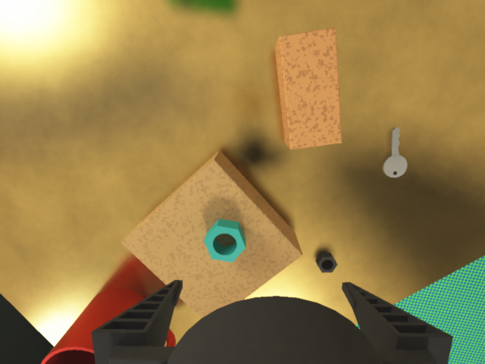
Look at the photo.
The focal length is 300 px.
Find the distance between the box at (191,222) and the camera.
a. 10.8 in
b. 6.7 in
a. 10.8 in
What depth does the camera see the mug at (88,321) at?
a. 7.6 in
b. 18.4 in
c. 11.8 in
c. 11.8 in
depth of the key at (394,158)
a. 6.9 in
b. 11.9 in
b. 11.9 in
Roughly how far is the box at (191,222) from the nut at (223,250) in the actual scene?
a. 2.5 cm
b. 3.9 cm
b. 3.9 cm
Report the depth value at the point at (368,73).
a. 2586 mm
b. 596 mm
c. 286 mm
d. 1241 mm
c. 286 mm
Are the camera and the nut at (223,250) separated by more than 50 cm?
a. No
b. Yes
a. No
